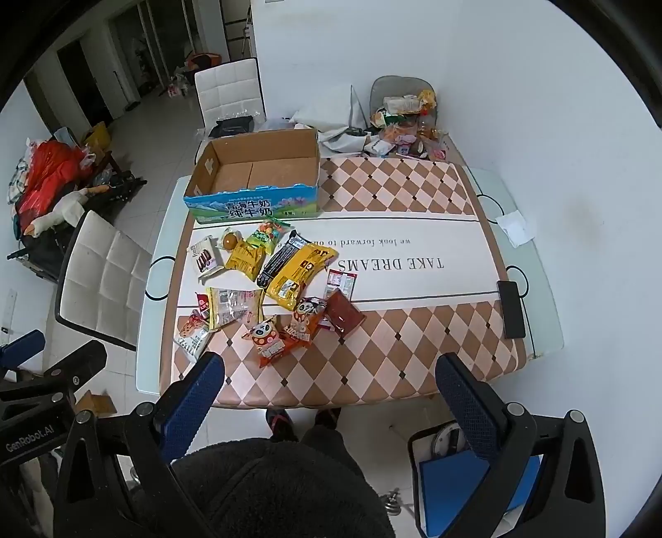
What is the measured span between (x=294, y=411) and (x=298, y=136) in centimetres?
101.3

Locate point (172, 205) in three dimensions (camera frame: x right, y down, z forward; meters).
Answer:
(-0.441, -0.215, 0.607)

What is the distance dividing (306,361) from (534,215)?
770 millimetres

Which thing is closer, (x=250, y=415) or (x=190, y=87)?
(x=250, y=415)

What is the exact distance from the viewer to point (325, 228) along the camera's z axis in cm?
55.4

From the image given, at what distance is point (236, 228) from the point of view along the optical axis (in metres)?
0.553

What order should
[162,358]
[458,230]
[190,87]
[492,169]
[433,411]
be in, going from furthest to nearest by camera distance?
1. [190,87]
2. [433,411]
3. [492,169]
4. [458,230]
5. [162,358]

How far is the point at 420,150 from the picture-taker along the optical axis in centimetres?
112.2

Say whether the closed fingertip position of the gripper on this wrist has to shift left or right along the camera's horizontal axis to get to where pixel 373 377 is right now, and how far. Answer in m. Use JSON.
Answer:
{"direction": "right", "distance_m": 0.079}

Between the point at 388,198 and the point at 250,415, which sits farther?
the point at 250,415

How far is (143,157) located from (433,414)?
3.206 meters

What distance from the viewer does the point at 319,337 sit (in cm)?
45.1

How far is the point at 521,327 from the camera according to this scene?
0.466m

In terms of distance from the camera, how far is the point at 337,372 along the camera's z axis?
1.398ft

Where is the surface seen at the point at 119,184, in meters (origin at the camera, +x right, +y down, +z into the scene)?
(-1.688, -0.784, 1.442)

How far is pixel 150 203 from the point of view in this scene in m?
1.627

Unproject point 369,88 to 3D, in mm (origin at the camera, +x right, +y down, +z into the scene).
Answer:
(227, -1068, 1110)

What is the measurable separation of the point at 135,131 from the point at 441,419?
13.894 ft

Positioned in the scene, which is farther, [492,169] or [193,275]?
[492,169]

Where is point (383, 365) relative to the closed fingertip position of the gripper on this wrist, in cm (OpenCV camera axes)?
(9.7, 11.4, 30.4)

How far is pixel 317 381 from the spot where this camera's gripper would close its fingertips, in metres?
0.320

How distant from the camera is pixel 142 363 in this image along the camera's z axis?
1.372ft

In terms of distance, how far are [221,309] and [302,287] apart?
15.8cm

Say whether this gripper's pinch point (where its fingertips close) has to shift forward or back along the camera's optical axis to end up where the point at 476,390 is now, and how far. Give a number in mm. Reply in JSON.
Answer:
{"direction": "back", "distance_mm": 45}

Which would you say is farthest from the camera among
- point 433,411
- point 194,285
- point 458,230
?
point 433,411

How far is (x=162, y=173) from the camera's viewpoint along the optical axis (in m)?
1.770

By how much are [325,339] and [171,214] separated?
0.526 metres
